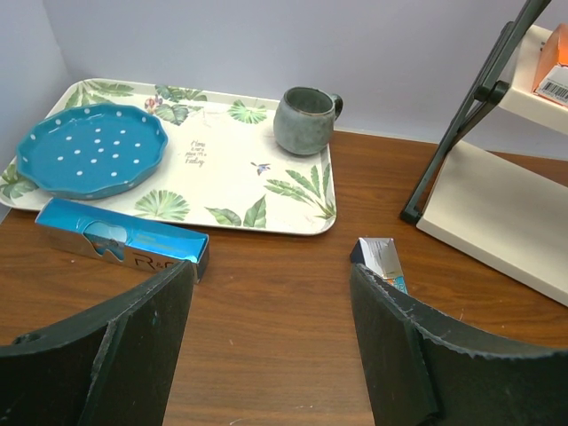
[request] Relative to the orange toothpaste box located at (551, 79), is steering to the right a move away from or toward it?
[reply] toward
[request] Which thirds line could the orange toothpaste box located at (551, 79) reach without crossing the centre of the frame: left or right?
[reply] right
